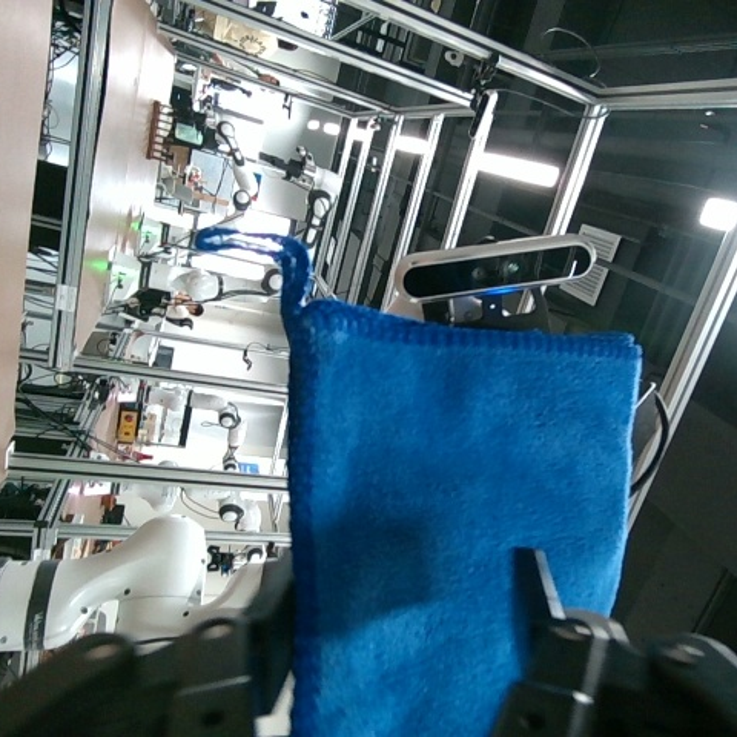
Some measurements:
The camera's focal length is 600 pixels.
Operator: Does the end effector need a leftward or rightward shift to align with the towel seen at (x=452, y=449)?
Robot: Right for the towel seen at (x=452, y=449).
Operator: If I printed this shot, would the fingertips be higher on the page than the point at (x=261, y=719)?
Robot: Yes.
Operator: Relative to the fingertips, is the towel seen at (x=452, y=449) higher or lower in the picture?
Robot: The towel seen at (x=452, y=449) is higher in the picture.
